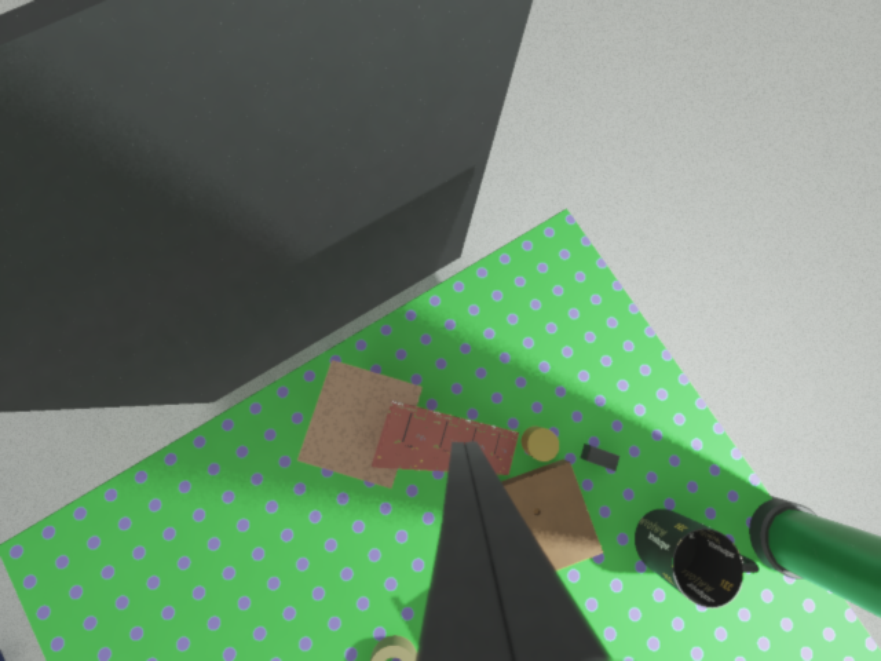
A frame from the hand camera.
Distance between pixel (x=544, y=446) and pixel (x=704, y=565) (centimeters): 23.8 centimeters
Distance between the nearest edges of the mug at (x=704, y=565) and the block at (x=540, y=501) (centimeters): 5.1 centimeters
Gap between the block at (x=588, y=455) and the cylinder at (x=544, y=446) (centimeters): 4.1 centimeters
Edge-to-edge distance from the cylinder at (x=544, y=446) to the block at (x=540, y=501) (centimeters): 1.3 centimeters
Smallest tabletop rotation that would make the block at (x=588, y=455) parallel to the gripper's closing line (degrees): 21°
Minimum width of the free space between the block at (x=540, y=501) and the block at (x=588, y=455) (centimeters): 2.0 centimeters
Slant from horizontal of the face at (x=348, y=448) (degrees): 0°
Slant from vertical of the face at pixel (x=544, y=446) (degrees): 90°
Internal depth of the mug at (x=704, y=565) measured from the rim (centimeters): 7.0 centimeters
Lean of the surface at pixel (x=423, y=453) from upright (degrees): 41°
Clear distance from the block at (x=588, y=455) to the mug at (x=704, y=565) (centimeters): 7.1 centimeters
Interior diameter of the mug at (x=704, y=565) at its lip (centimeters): 7.7 centimeters
